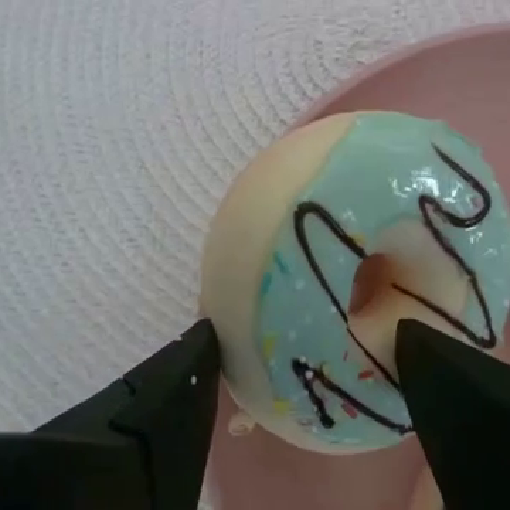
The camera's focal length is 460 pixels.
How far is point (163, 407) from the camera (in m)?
0.066
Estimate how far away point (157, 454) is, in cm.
6.3
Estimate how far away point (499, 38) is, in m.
0.129
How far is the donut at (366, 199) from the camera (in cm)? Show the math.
Actual size ≈ 7.7 cm
Edge pixels: (233, 396), (476, 149)
Size in the image = √((476 − 233)² + (396 − 149)²) = 346 px
Distance from the camera = focal length × actual size / size in the image = 460 × 7.7 / 346 = 10.2 cm
